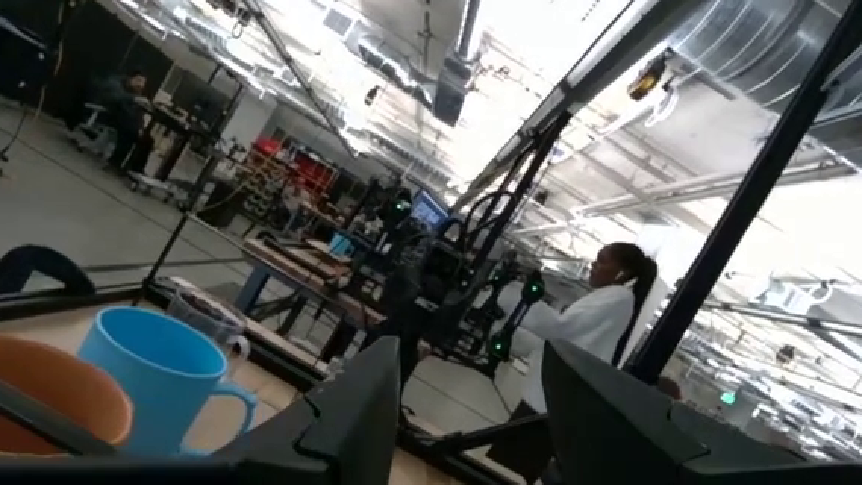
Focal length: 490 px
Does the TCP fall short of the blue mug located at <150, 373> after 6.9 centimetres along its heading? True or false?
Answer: True
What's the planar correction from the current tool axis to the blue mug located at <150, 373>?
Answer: 18.5 centimetres left, 10.2 centimetres down
